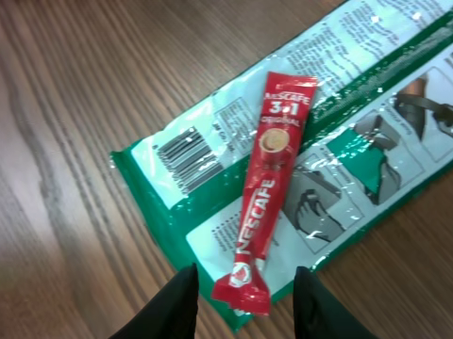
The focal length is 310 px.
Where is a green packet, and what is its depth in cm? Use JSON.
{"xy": [429, 67], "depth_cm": 19.4}
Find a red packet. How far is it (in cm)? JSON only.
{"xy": [241, 290], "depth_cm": 16.6}
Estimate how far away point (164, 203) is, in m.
0.196
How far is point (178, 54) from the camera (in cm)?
23.4
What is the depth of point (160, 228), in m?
0.193
